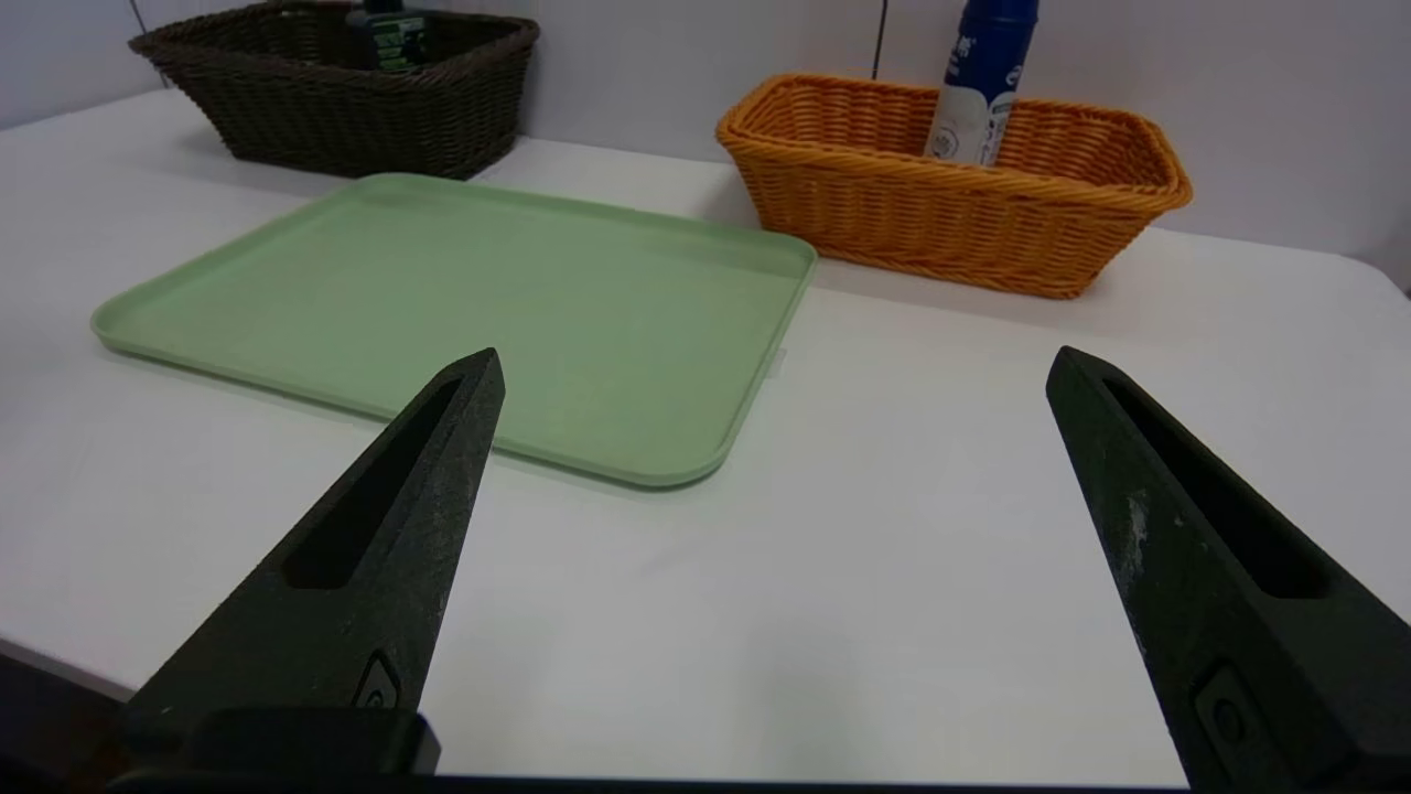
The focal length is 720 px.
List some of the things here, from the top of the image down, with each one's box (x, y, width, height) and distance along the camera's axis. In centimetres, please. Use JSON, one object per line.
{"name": "dark brown wicker basket", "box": [129, 0, 410, 179], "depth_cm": 54.5}
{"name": "blue and white bottle", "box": [926, 0, 112, 167], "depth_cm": 46.4}
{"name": "orange wicker basket", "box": [717, 75, 475, 224], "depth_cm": 44.1}
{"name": "green tray", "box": [93, 174, 723, 312], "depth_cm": 41.3}

